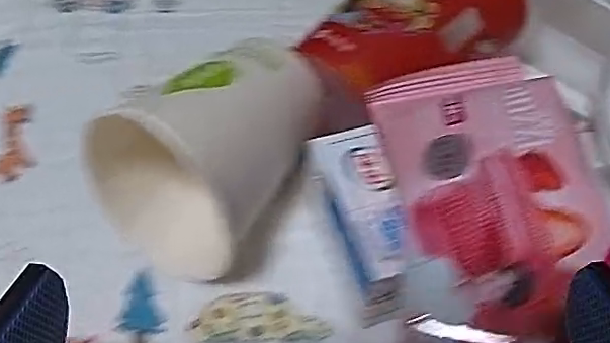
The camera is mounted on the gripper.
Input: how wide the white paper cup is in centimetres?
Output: Around 5.9 centimeters
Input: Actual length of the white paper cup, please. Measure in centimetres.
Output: Around 9.5 centimeters
